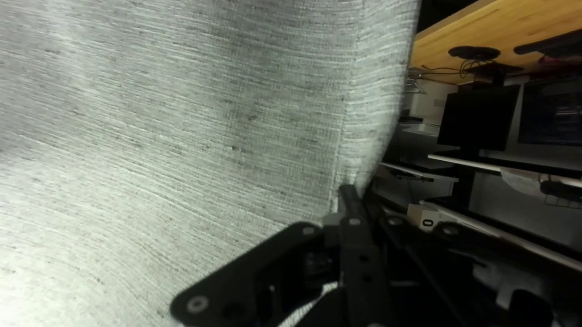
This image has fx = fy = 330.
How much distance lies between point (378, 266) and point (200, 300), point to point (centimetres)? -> 4.9 cm.
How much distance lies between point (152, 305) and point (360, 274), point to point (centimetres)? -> 16.9 cm.
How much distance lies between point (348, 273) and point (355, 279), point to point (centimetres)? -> 0.3 cm.
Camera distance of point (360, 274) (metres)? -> 0.091 m.
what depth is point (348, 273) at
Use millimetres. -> 91 mm.
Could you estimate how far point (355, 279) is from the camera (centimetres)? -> 8.9 cm.
